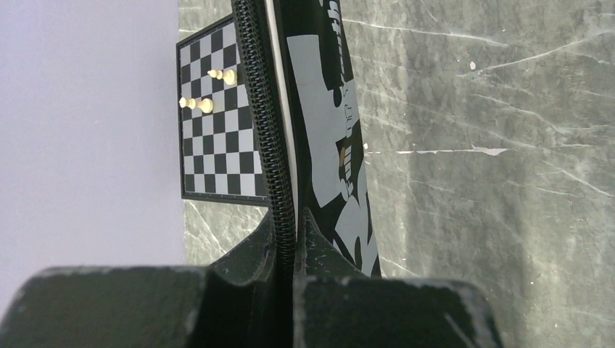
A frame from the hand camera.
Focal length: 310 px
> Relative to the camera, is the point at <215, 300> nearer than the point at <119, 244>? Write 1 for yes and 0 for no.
1
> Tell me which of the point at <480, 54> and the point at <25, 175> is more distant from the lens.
The point at <25, 175>.
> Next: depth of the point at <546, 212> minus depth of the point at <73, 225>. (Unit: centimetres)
Roughly -25.8 centimetres.
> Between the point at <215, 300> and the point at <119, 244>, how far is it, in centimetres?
Roughly 66.4 centimetres.
